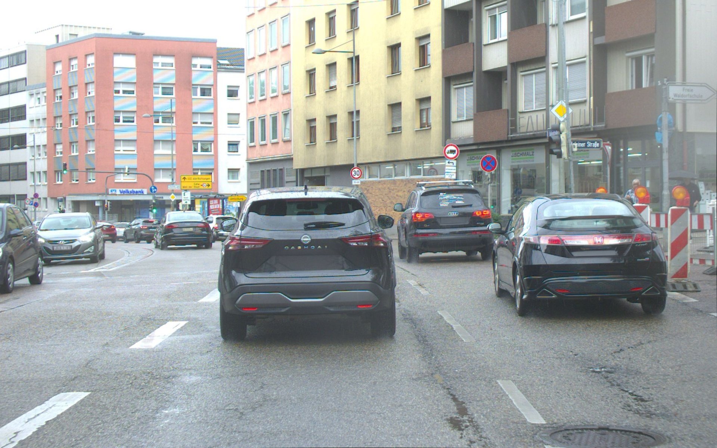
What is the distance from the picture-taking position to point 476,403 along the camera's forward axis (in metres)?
9.53

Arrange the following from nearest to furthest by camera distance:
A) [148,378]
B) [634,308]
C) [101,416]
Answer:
[101,416] → [148,378] → [634,308]

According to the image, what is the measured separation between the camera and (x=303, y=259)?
1235cm

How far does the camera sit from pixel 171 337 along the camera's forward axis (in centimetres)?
1426

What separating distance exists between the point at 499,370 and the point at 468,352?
1.36 m

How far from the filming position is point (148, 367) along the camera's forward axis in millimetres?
11693

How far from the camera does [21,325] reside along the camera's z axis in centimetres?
1609

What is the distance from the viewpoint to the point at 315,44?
2852 inches

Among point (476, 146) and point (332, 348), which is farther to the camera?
point (476, 146)

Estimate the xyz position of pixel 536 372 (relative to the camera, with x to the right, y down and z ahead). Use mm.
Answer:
(1559, 1313, 11086)

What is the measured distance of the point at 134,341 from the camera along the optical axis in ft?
45.1

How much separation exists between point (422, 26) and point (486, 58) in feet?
22.8

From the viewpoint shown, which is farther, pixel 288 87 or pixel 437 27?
pixel 288 87

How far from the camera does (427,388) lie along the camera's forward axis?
10119 mm

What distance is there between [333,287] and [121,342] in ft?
9.00

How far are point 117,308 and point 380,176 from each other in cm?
4667

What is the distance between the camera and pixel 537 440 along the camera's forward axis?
8.11 m

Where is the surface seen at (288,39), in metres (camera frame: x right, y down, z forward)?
(-4.10, -10.85, 77.56)

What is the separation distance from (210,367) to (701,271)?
358 inches

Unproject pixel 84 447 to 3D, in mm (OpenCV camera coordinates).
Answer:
(-1683, 1404, 7944)

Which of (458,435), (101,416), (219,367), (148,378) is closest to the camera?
(458,435)

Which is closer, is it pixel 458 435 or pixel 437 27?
pixel 458 435

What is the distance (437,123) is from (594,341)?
147 ft
